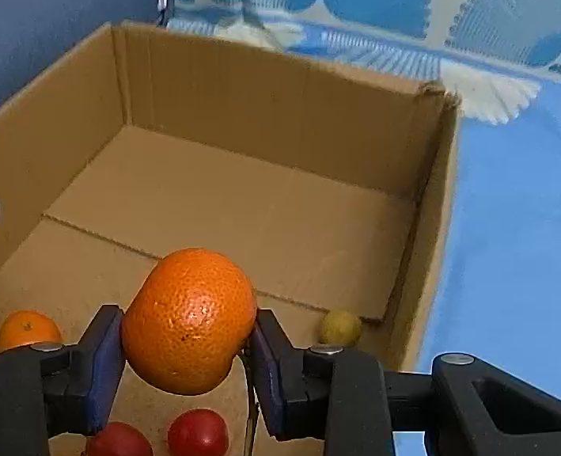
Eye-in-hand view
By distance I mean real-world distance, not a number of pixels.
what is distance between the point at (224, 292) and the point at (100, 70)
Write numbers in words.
fifteen inches
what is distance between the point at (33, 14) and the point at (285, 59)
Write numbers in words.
nine inches
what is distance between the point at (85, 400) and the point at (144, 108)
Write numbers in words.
seventeen inches
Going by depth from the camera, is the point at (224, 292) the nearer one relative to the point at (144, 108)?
yep
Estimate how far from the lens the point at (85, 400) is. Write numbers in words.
four inches
